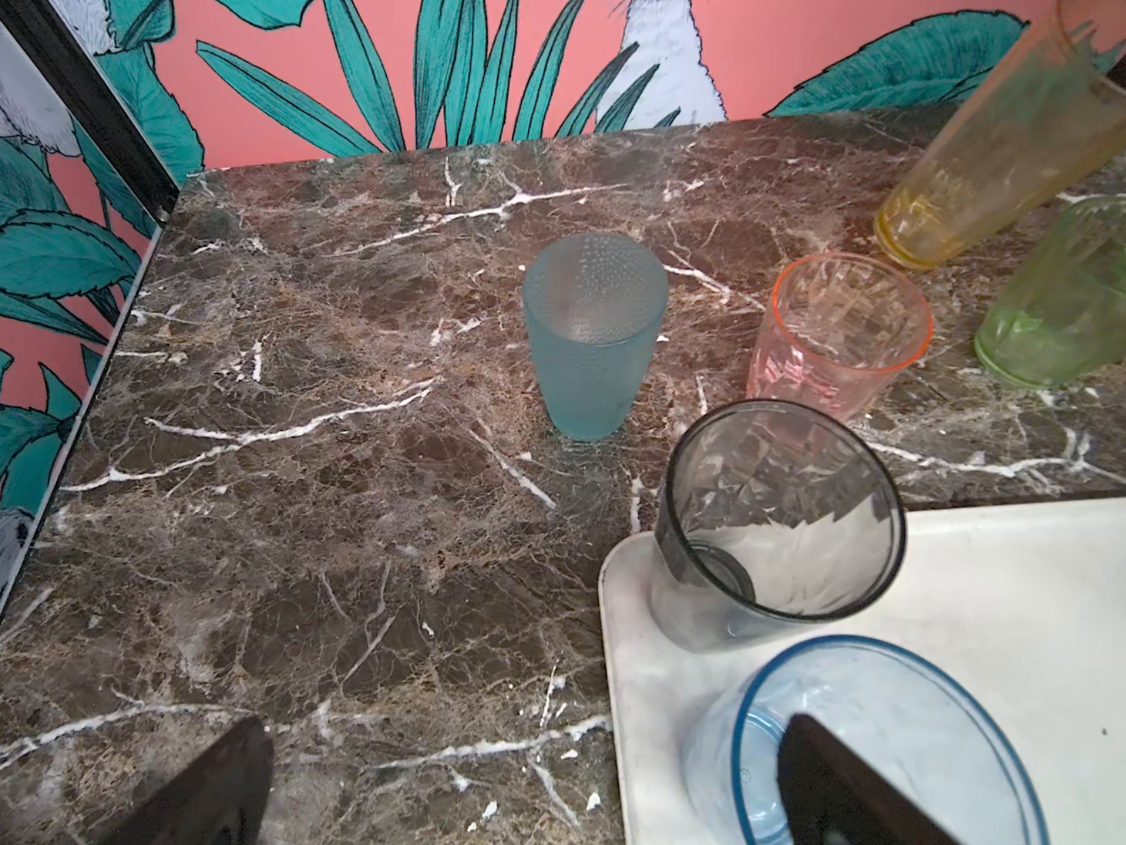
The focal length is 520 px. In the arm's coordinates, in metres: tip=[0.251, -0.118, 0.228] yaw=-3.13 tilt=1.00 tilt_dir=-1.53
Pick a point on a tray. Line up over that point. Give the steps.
Tray: at (1097, 611)
Going straight down, the gripper lands at: (534, 766)
Offset right in the image ~ 0.319 m
Offset up in the image ~ 0.065 m
Image right, in the arm's axes = (cos(yaw), sin(yaw)) = (cos(-3.13), sin(-3.13)) = (-1.000, -0.012)
Image up, in the arm's axes = (-sin(yaw), cos(yaw)) = (0.012, -1.000)
Move = offset right * image right + offset up * image up = 0.319 * (-1.000, -0.012) + 0.065 * (0.012, -1.000) = (-0.318, -0.069) m
New position = tip + move = (0.251, -0.118) + (-0.318, -0.069) = (-0.067, -0.187) m
Length of the move = sqrt((-0.318)**2 + (-0.069)**2) = 0.325 m
Lined up before the move (within 0.02 m)? 0.325 >= 0.02, so no
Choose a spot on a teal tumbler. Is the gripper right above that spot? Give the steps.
Teal tumbler: at (598, 281)
Going straight down, the gripper lands at: (534, 766)
Offset right in the image ~ 0.044 m
Offset up in the image ~ 0.217 m
Image right, in the arm's axes = (cos(yaw), sin(yaw)) = (cos(-3.13), sin(-3.13)) = (-1.000, -0.012)
Image up, in the arm's axes = (-sin(yaw), cos(yaw)) = (0.012, -1.000)
Move = offset right * image right + offset up * image up = 0.044 * (-1.000, -0.012) + 0.217 * (0.012, -1.000) = (-0.041, -0.218) m
New position = tip + move = (0.251, -0.118) + (-0.041, -0.218) = (0.210, -0.336) m
Length of the move = sqrt((-0.041)**2 + (-0.218)**2) = 0.222 m
Lined up (within 0.02 m)? 0.222 >= 0.02, so no
